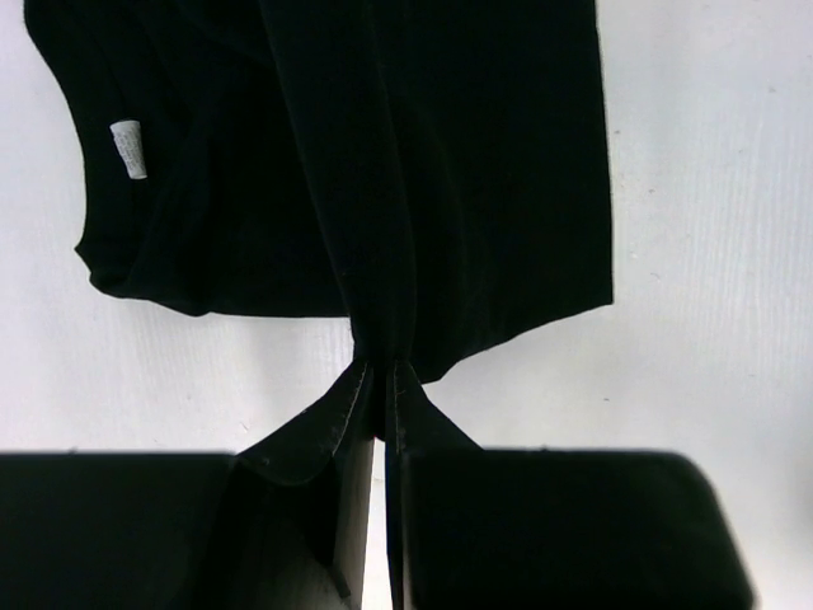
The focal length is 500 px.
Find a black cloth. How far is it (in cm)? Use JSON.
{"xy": [388, 164], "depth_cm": 12.9}
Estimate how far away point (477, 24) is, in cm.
25.8
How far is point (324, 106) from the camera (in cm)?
12.2
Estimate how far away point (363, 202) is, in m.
0.129
